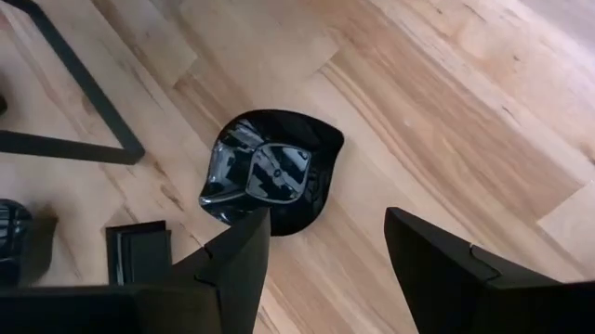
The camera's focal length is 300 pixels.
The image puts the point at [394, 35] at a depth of 8.2 in.
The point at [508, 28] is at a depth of 7.4 in.
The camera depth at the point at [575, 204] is 6.8 in.
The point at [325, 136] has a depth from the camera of 7.6 in.
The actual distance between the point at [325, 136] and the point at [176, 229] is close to 5.9 in.
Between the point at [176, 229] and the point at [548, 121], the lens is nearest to the point at [548, 121].
